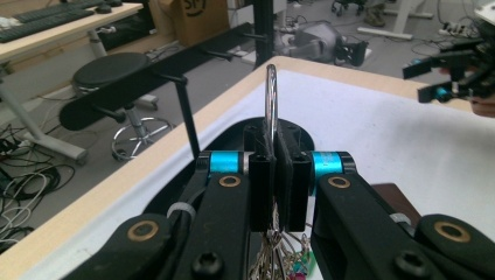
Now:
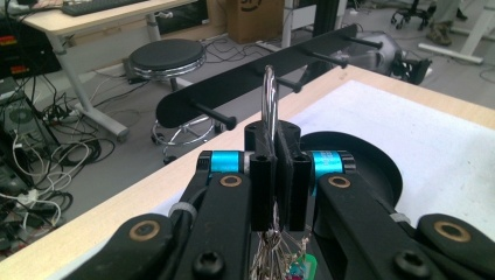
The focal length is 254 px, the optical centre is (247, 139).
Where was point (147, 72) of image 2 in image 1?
[95, 90]
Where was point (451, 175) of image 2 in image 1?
[361, 137]
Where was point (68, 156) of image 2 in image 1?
[23, 190]
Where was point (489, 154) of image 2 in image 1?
[391, 115]
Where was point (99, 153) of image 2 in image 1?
[59, 180]
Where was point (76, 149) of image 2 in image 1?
[32, 181]
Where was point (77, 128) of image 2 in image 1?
[30, 159]
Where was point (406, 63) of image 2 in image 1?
[347, 47]
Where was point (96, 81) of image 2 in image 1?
[44, 107]
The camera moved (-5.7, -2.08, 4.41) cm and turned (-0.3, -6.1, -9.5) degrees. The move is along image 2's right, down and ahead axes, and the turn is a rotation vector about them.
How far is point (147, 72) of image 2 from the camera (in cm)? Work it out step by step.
In image 1: (95, 90)
Lens distortion: small
Without the rotation = (95, 90) rotated by (0.3, 6.1, 9.5) degrees = (139, 70)
Shift in x = 139 − 147 = -8 px, too small to triangulate
Estimated depth ≈ 96.0 cm
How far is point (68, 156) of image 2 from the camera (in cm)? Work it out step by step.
In image 1: (23, 190)
Lens distortion: small
Without the rotation = (23, 190) rotated by (0.3, 6.1, 9.5) degrees = (63, 152)
Shift in x = 63 − 68 = -5 px, too small to triangulate
Estimated depth ≈ 131.6 cm
